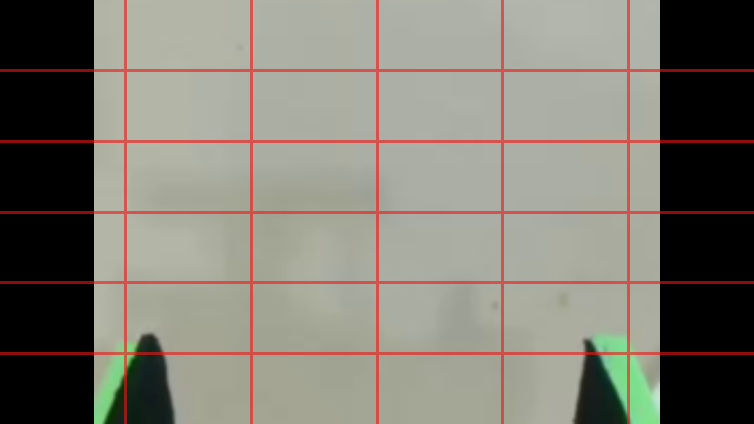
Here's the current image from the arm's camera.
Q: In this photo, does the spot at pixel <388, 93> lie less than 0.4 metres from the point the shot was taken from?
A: yes
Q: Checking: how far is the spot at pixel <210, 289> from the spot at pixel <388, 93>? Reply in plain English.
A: Estimated: 0.092 metres.
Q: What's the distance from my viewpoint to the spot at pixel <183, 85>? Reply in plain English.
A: Looks like 0.244 metres.
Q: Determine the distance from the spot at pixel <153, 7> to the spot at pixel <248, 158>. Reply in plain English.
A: Looks like 0.064 metres.
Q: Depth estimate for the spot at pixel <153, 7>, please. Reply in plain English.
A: 0.244 metres from the camera.
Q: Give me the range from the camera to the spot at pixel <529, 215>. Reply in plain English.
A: About 0.264 metres.
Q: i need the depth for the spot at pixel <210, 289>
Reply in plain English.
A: Somewhere near 0.243 metres.
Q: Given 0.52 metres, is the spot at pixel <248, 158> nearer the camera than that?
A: yes
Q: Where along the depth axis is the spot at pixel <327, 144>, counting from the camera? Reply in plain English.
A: About 0.252 metres from the camera.
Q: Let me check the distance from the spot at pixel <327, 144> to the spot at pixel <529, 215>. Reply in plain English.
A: About 0.077 metres.
